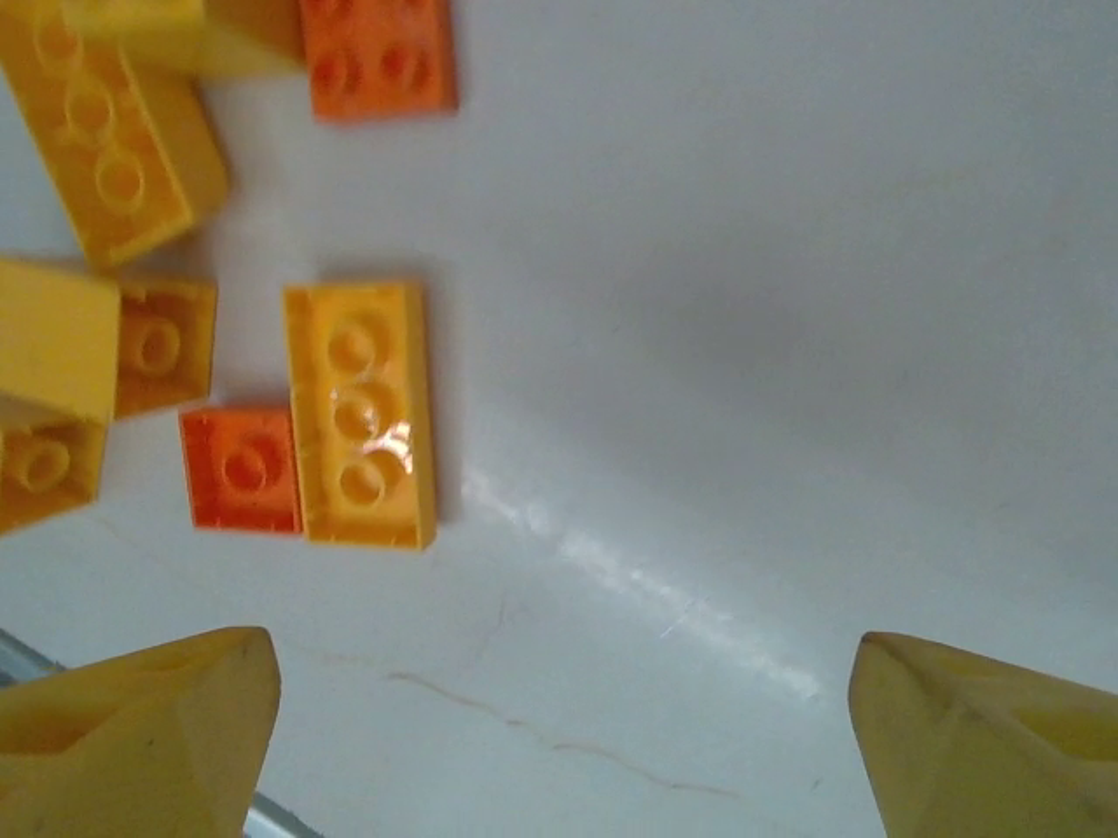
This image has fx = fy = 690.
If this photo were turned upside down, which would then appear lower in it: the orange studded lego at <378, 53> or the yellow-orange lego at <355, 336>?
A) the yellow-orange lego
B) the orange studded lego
B
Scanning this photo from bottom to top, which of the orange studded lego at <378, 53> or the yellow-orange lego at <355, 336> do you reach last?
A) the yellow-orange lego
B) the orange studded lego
B
